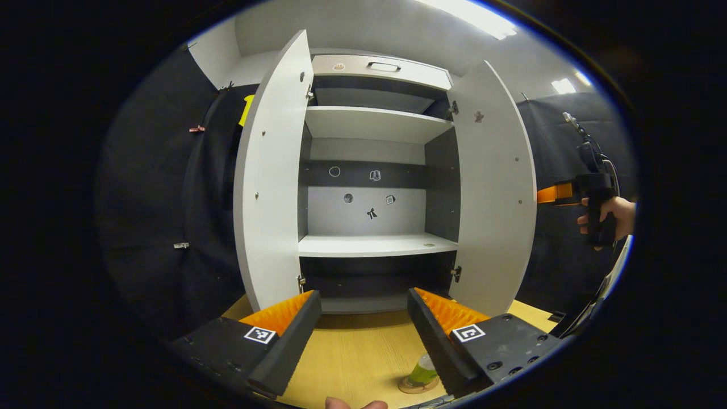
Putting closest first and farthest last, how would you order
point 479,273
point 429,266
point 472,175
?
point 479,273 < point 472,175 < point 429,266

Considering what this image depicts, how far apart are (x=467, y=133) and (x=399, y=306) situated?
617 mm

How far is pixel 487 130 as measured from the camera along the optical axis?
35.1 centimetres

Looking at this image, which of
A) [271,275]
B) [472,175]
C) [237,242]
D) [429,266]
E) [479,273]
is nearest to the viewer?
[237,242]

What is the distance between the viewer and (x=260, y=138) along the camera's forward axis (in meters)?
0.196

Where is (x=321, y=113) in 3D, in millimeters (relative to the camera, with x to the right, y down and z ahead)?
(-128, -325, 480)

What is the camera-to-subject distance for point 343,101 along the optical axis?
2.124 feet

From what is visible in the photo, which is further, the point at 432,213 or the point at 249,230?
the point at 432,213

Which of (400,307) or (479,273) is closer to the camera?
(479,273)

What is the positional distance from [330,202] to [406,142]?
442mm

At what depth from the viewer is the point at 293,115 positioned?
33.1 centimetres

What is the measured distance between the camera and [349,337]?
0.425 meters

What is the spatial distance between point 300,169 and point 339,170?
229 mm

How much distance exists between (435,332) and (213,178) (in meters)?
1.124

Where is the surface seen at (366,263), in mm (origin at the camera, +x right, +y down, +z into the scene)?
(11, 268, 715)

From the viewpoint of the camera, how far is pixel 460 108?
446 mm

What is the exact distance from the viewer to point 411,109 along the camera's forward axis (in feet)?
2.320

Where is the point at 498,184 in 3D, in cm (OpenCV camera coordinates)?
(31.7, -5.8, 33.6)

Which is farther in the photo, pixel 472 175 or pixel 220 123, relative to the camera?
pixel 220 123

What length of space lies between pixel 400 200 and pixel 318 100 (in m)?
0.603

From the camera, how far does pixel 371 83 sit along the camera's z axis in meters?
0.509

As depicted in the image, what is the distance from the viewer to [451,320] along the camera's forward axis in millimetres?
81

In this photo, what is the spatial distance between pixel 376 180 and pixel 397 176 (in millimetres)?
93
